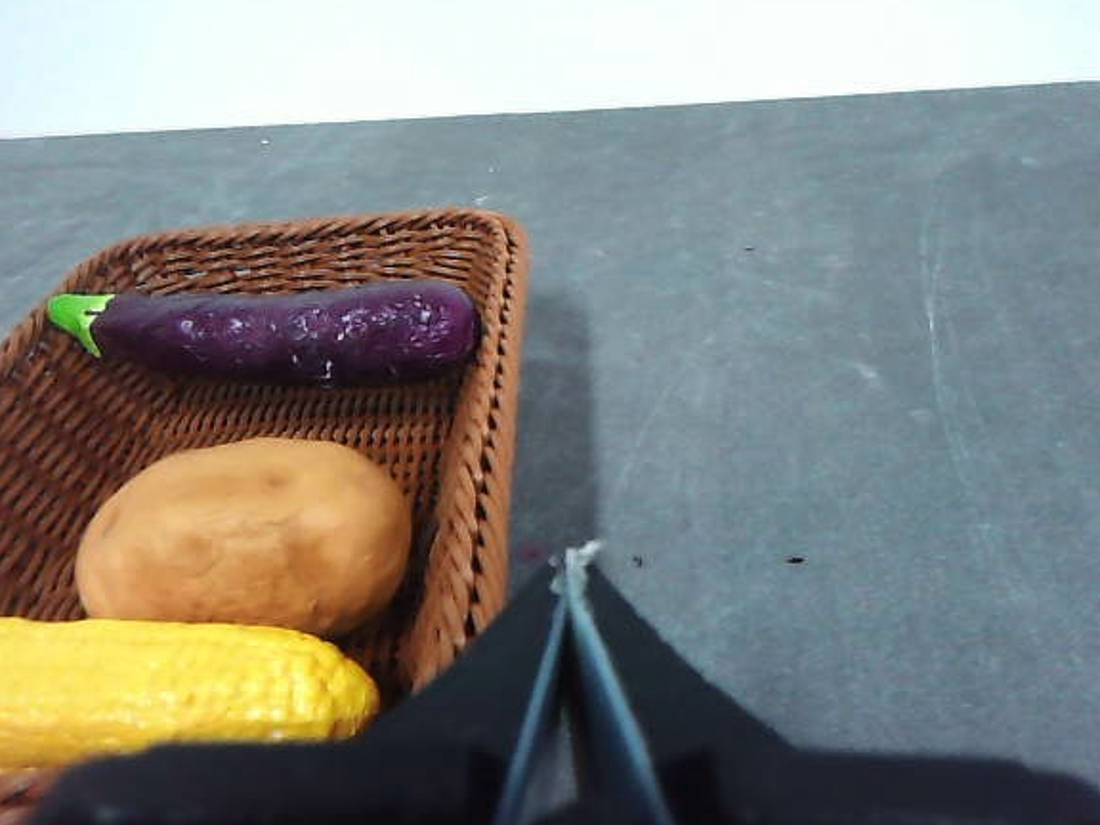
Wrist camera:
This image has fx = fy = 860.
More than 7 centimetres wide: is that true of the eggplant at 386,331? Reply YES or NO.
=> NO.
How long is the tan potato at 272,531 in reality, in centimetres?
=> Around 8.5 centimetres.
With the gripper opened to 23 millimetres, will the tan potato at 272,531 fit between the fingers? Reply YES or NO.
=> NO.
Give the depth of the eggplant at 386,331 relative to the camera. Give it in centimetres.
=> Around 29.8 centimetres.
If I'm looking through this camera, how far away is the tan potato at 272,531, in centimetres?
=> Around 22.3 centimetres.
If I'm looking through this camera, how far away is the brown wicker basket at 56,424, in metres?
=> Around 0.311 metres.
